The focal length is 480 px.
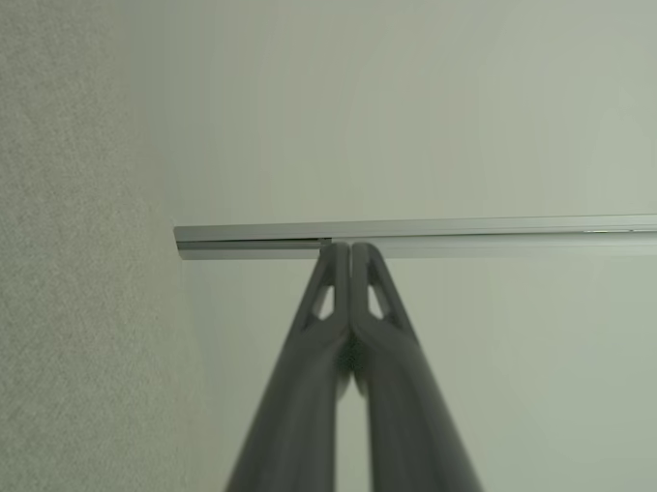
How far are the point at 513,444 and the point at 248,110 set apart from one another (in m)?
0.690

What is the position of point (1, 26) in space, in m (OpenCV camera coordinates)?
(-0.149, -0.100, 0.218)

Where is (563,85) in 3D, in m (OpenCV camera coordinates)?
(0.286, -0.196, 0.550)

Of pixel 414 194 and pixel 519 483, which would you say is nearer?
pixel 414 194

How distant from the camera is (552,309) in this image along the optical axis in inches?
27.68

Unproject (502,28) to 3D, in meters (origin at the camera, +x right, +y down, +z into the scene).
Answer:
(0.203, -0.254, 0.528)

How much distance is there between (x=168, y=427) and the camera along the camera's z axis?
0.392m

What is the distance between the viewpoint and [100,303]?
11.57 inches

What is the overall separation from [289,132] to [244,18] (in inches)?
5.63

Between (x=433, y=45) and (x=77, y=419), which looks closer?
(x=77, y=419)

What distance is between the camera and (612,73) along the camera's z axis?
0.538 m

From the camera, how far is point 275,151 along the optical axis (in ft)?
2.044

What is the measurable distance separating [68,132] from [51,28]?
5.5cm

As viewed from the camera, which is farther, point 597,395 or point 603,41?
point 597,395

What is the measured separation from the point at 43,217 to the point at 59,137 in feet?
0.150

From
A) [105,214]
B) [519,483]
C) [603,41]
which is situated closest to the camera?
[105,214]

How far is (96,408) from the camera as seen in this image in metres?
0.287

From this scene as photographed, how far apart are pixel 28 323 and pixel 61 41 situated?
0.154 m

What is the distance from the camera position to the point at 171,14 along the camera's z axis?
0.556m

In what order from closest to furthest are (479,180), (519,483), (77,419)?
1. (77,419)
2. (479,180)
3. (519,483)

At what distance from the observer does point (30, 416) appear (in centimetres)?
23.1

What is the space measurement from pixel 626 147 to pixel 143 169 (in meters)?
0.566

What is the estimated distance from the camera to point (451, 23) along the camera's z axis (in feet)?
1.749
